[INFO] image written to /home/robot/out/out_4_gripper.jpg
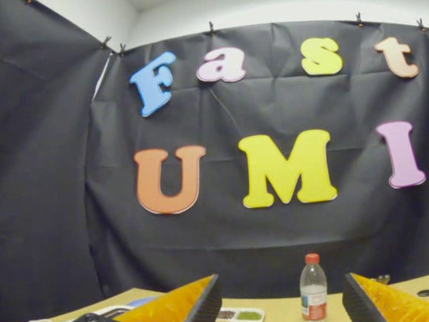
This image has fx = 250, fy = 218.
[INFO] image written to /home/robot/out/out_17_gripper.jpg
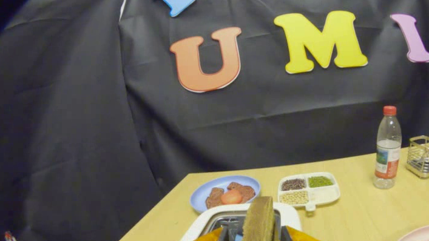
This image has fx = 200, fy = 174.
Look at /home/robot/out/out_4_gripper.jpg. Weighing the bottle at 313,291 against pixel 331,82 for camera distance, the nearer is the bottle at 313,291.
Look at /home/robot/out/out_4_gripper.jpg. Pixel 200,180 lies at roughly 100.3 cm from the camera.
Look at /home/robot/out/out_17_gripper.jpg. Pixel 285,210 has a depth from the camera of 17.7 cm.
